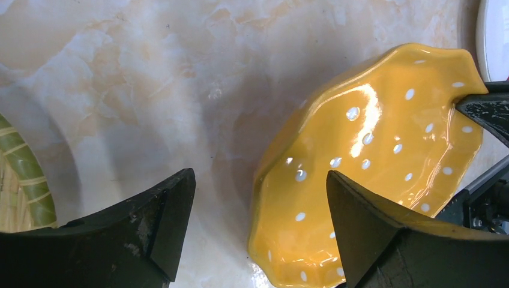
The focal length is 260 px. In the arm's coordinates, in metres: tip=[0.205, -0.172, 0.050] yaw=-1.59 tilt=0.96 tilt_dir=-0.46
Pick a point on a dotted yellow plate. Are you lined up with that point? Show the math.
Dotted yellow plate: at (379, 129)
Spot straight below the gripper: (258, 177)
Gap right in the picture: about 0.078 m
Gap up in the picture: about 0.029 m
Picture right, in the arm's axes = (cos(yaw), sin(yaw)) = (cos(-1.59), sin(-1.59)) = (-0.019, -1.000)
Picture up, in the arm's axes = (-sin(yaw), cos(yaw)) = (1.000, -0.019)
Move = gap right * picture right + gap up * picture up = 0.078 * (-0.019, -1.000) + 0.029 * (1.000, -0.019) = (0.028, -0.079) m
Target = tip + move = (0.205, -0.172) + (0.028, -0.079) = (0.233, -0.251) m
Length of the move = sqrt(0.028^2 + (-0.079)^2) = 0.084 m
Lined up (within 0.02 m)? 0.084 >= 0.02, so no
